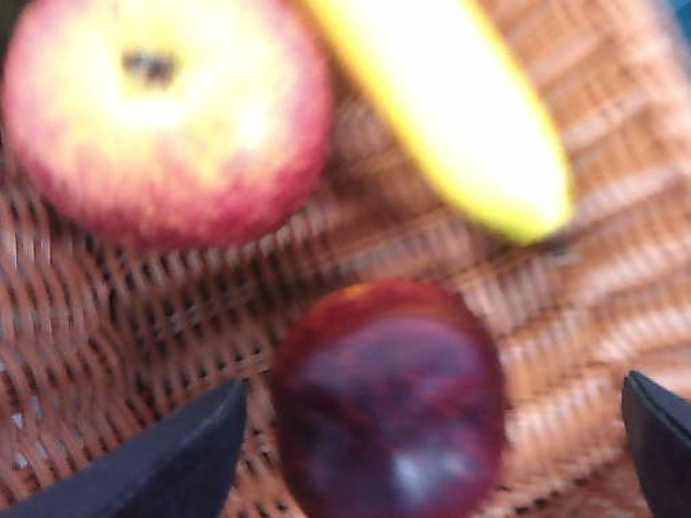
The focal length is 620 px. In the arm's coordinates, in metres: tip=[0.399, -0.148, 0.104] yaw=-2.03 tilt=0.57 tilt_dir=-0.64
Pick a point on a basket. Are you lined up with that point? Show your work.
Basket: pixel (646, 258)
Going straight down, the gripper lands at: (439, 392)
Error right in the image ≈ 0.061 m
Error up in the image ≈ 0.035 m
Image right, in the arm's axes = (cos(yaw), sin(yaw)) = (cos(-2.03), sin(-2.03)) = (-0.443, -0.896)
Image up, in the arm's axes = (-sin(yaw), cos(yaw)) = (0.896, -0.443)
Move = error right * image right + error up * image up = 0.061 * (-0.443, -0.896) + 0.035 * (0.896, -0.443) = (0.004, -0.070) m
New position = tip + move = (0.399, -0.148) + (0.004, -0.070) = (0.403, -0.218) m
Length of the move = sqrt(0.004^2 + (-0.070)^2) = 0.070 m
Lined up (within 0.02 m)? 0.070 >= 0.02, so no
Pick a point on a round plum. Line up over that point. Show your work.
Round plum: pixel (388, 410)
Going straight down, the gripper lands at: (439, 392)
Error right in the image ≈ -0.010 m
Error up in the image ≈ -0.004 m
Image right, in the arm's axes = (cos(yaw), sin(yaw)) = (cos(-2.03), sin(-2.03)) = (-0.443, -0.896)
Image up, in the arm's axes = (-sin(yaw), cos(yaw)) = (0.896, -0.443)
Move = error right * image right + error up * image up = -0.010 * (-0.443, -0.896) + (-0.004) * (0.896, -0.443) = (0.001, 0.011) m
New position = tip + move = (0.399, -0.148) + (0.001, 0.011) = (0.400, -0.137) m
Length of the move = sqrt(0.001^2 + 0.011^2) = 0.011 m
Already lined up (within 0.02 m)? 0.011 < 0.02, so yes
